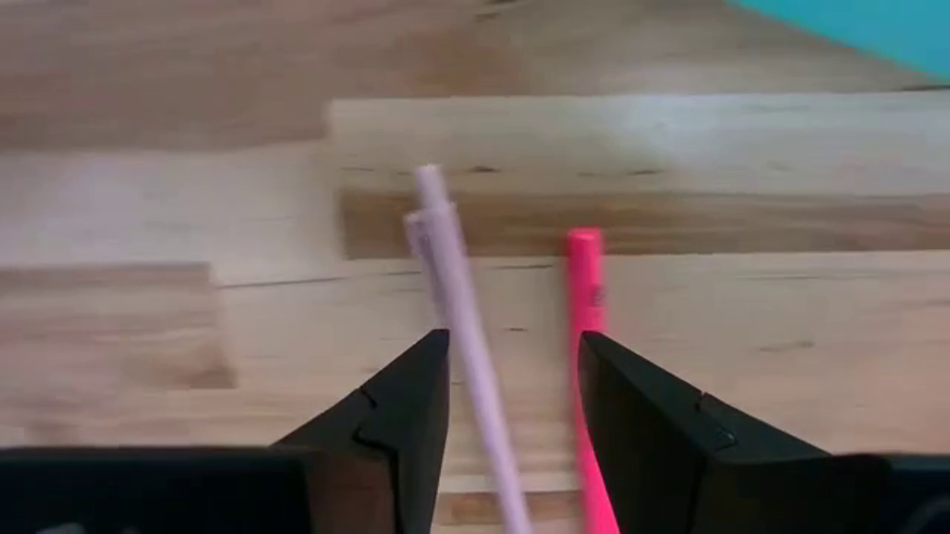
Q1. If the gripper were to line up with the pink highlighter, would it shift left or right?
A: left B: right
A1. B

Q2. Which way, up or down in its own camera frame, should the end effector shift to point directly at the pink highlighter?
A: up B: down
A2. A

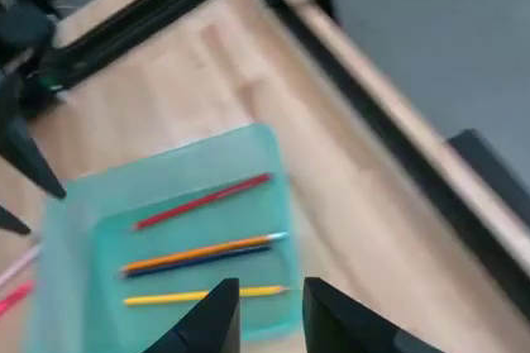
Q3. Which way, up or down in its own camera frame, should the end effector shift to point directly at the green tray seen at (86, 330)?
A: down B: up
A3. A

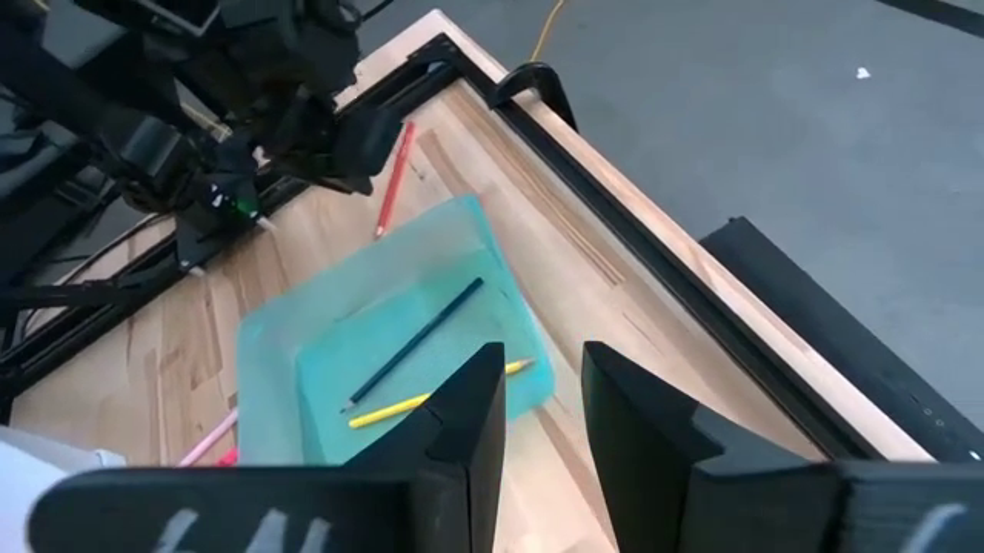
Q4. Which way, up or down in its own camera frame, should the end effector shift to point directly at the yellow pencil seen at (517, 366)?
A: up B: down
A4. B

